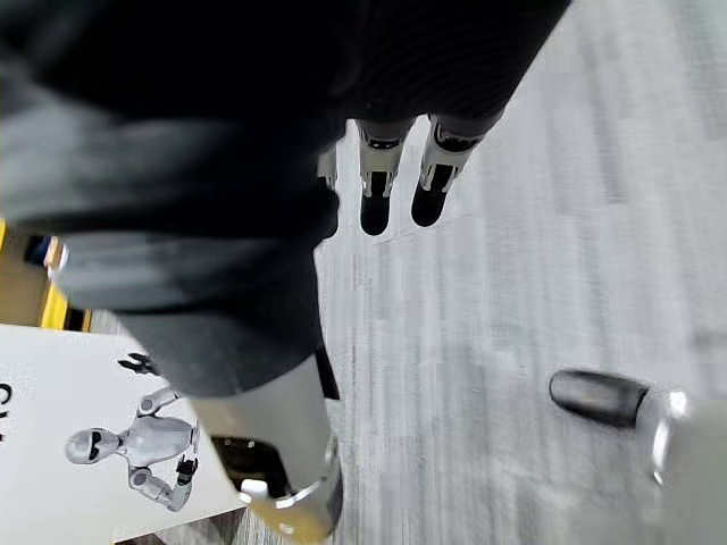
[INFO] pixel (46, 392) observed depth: 54 centimeters
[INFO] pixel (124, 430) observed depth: 61 centimeters
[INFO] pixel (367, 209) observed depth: 17 centimeters
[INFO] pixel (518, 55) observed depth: 6 centimeters
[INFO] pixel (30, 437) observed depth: 52 centimeters
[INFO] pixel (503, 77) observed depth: 7 centimeters
